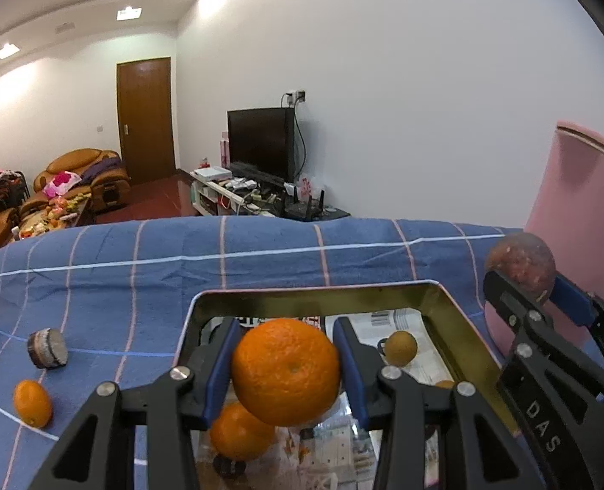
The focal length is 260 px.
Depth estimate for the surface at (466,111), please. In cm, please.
73.8
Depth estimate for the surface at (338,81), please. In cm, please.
116.2
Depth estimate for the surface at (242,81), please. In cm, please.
182.8
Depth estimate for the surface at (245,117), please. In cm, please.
163.5
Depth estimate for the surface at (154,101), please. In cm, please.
317.5
